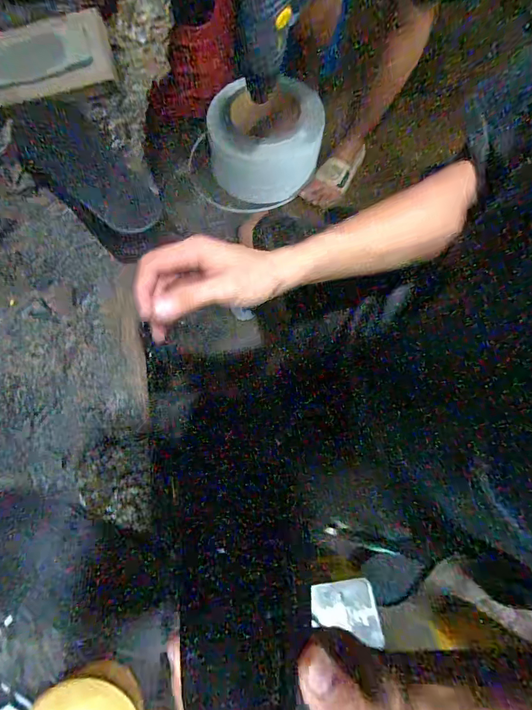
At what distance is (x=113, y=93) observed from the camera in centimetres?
53.3

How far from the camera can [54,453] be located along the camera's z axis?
1.335ft

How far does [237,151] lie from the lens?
0.990 meters

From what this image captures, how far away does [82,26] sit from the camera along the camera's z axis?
479 millimetres

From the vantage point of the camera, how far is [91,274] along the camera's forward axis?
1.535 ft

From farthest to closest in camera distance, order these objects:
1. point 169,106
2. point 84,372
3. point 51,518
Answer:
point 169,106, point 84,372, point 51,518

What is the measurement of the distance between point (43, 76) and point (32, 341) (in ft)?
1.195

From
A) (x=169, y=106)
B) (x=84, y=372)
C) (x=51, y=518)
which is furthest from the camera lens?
(x=169, y=106)

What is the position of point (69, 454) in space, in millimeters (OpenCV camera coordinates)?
(-216, 107, 407)

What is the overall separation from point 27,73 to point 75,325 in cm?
35.6

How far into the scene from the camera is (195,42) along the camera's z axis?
587mm

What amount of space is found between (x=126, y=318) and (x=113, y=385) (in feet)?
0.280

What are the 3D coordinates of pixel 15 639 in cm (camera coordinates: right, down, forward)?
(-23.8, 26.6, 35.9)

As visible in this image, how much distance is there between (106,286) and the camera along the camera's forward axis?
0.467 meters

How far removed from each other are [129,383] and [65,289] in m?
0.151

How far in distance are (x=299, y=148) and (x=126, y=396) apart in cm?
88.8

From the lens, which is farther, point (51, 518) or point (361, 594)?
point (361, 594)

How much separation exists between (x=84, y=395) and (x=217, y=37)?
604mm

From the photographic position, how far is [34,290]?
45.3cm

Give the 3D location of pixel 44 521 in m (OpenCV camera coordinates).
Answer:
(-0.229, 0.170, 0.387)

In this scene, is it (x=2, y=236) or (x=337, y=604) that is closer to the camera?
(x=2, y=236)

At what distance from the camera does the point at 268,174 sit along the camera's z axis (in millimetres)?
1077
